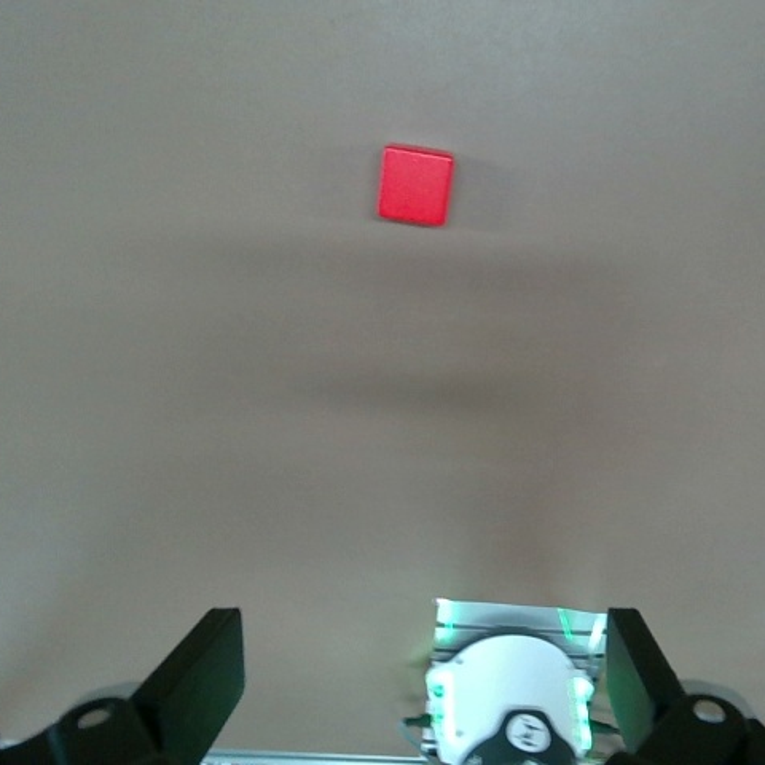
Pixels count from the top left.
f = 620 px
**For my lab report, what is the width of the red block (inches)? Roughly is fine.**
2

